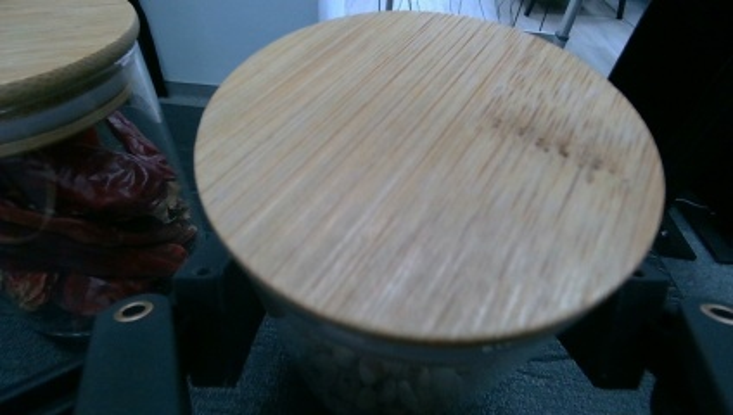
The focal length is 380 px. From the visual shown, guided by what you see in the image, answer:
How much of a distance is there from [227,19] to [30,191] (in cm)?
170.3

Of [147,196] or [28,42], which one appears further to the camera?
[147,196]

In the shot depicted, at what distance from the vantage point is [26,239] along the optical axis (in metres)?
0.10

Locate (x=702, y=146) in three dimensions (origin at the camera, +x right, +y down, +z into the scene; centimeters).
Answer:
(103.6, -19.3, 114.4)

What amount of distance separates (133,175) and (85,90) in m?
0.03

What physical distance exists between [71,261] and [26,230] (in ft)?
0.05

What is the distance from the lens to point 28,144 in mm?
85

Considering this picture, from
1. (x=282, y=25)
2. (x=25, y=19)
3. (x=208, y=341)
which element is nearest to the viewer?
(x=208, y=341)

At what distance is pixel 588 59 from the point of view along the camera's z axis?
2.60m

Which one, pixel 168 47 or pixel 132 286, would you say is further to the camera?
pixel 168 47

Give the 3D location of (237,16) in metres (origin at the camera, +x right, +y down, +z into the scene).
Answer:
(-0.522, -0.788, 1.528)

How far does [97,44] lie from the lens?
0.292 ft

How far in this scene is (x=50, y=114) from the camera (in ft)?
0.28

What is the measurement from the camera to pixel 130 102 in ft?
0.34

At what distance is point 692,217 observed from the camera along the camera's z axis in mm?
1478

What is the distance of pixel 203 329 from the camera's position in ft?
0.24

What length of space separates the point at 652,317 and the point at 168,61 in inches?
75.94
